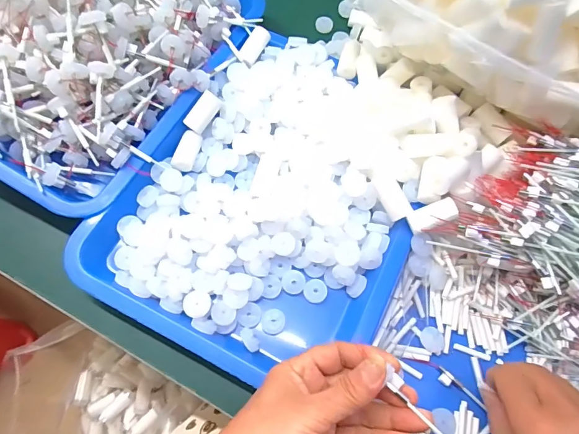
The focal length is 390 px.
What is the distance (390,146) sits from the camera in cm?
36.6

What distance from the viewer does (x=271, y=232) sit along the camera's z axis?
354 millimetres

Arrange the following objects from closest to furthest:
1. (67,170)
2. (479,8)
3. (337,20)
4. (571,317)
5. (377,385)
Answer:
(377,385) → (479,8) → (571,317) → (67,170) → (337,20)

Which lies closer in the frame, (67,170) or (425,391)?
(425,391)

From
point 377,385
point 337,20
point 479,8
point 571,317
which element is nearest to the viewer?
point 377,385

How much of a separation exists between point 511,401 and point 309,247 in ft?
0.60

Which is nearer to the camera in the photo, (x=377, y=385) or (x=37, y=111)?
(x=377, y=385)

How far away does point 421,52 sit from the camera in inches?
13.87

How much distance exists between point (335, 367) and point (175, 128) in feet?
0.87

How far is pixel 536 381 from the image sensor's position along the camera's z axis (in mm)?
266

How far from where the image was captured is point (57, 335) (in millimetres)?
488

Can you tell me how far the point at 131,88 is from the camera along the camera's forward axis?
14.31 inches

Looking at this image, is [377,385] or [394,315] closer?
[377,385]

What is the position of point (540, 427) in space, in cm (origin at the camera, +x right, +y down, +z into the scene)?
(15.5, 13.0, 24.3)

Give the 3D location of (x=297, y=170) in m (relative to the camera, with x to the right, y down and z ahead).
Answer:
(0.008, -0.045, 0.384)

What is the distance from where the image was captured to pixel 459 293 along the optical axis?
0.34 m

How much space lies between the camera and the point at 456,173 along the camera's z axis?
1.109ft

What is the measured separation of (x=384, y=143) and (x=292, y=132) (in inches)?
3.52

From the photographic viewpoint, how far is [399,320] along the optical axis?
0.34m

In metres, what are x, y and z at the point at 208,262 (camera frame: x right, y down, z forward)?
(-0.070, 0.039, 0.340)

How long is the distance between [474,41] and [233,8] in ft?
0.87

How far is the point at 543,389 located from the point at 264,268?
0.22 meters

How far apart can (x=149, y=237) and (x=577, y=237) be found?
1.141 ft
